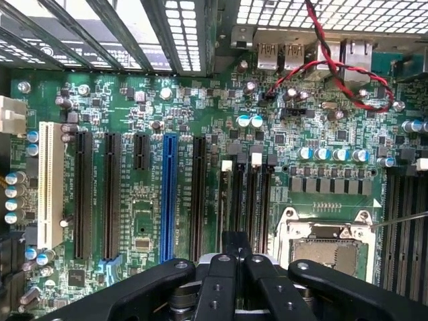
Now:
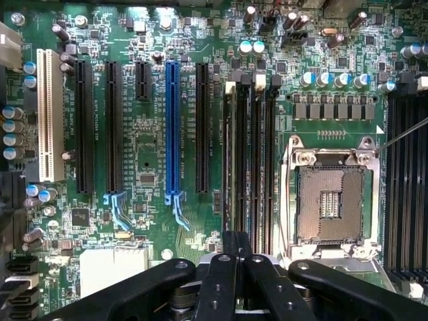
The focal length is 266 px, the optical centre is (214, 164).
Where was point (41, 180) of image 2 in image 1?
[39, 246]
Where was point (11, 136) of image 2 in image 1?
[12, 202]
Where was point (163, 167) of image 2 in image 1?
[158, 233]
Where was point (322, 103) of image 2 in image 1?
[318, 177]
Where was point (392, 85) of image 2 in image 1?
[391, 162]
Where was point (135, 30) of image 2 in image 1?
[135, 100]
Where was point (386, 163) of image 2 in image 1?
[382, 237]
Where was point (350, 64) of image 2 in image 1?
[350, 137]
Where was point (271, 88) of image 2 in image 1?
[267, 166]
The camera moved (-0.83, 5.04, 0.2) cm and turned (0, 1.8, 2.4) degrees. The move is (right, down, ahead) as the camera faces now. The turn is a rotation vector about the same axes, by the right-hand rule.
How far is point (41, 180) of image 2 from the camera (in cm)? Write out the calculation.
Match in image 1: (39, 246)
Lens distortion: small
Corrected for the turn = (39, 246) rotated by (0, -1.8, -2.4) degrees = (30, 255)
Shift in y = 255 − 180 = 75 px
Pixels from centre = 255 − 164 = 91 px
Depth = (focal length × move down − pixels from centre × move ahead) ÷ shift = (266 × 5.04 − 91 × 0.2) ÷ 75 = (1340.64 − 18.2) ÷ 75 = 1322.44 ÷ 75 = 17.6 cm
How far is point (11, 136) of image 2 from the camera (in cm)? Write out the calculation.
Match in image 1: (12, 202)
Lens distortion: small
Corrected for the turn = (12, 202) rotated by (0, -1.8, -2.4) degrees = (0, 212)
Shift in y = 212 − 136 = 76 px
Pixels from centre = 212 − 164 = 48 px
Depth = (focal length × move down − pixels from centre × move ahead) ÷ shift = (266 × 5.04 − 48 × 0.2) ÷ 76 = (1340.64 − 9.6) ÷ 76 = 1331.04 ÷ 76 = 17.5 cm
